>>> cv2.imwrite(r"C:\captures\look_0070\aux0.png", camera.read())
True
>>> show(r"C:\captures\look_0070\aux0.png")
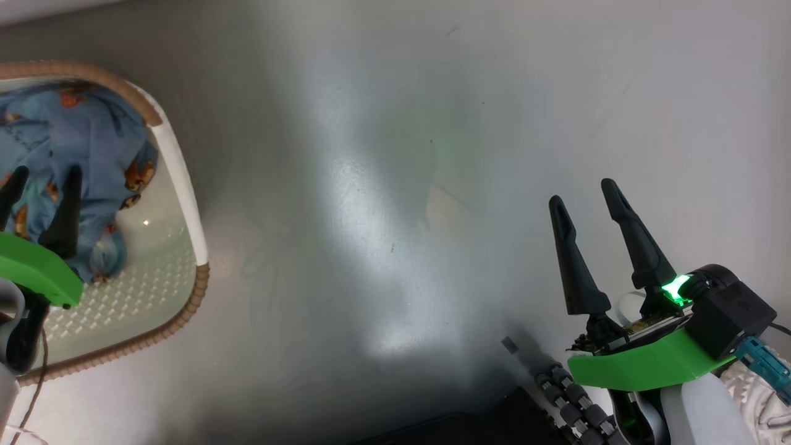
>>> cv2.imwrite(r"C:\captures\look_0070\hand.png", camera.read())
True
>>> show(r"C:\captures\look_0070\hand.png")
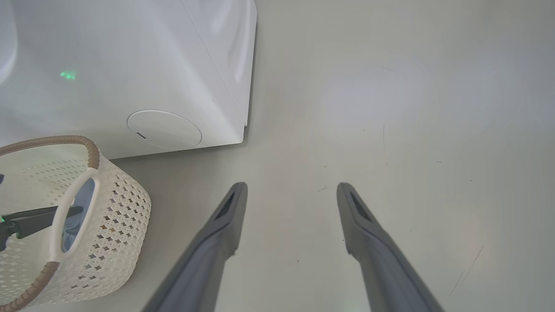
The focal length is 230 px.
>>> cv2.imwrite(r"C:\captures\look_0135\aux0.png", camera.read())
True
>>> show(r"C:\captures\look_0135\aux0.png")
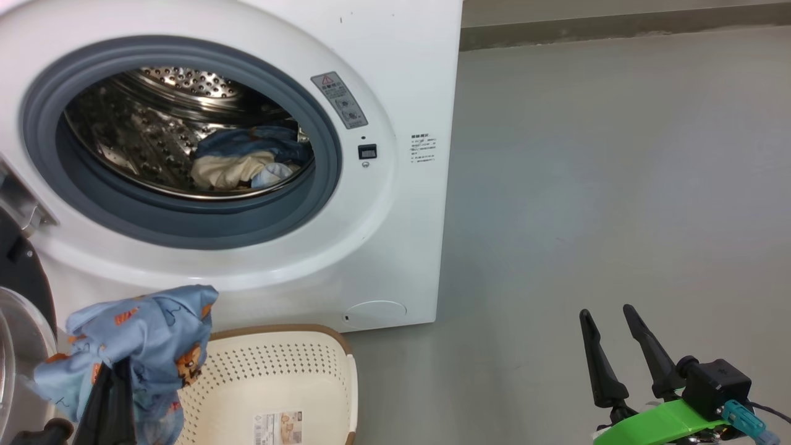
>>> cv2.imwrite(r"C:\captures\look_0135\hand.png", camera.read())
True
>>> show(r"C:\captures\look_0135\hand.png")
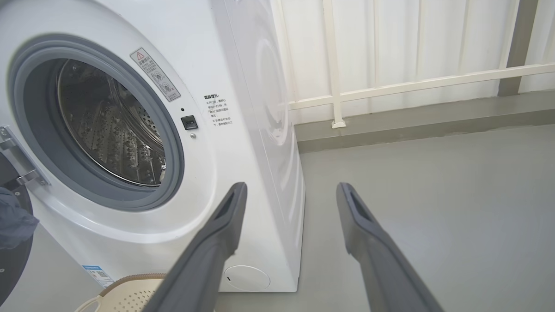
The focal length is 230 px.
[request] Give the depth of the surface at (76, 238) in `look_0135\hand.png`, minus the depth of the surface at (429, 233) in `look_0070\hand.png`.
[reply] 276 millimeters
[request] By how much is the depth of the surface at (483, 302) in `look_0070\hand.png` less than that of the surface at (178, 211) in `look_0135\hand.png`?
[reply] 243 millimeters
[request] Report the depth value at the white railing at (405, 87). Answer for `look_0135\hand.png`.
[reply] 984 millimeters
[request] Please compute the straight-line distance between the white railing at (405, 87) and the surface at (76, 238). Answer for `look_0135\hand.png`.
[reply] 1255 millimeters
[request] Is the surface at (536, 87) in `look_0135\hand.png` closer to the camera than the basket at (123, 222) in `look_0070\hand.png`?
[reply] no
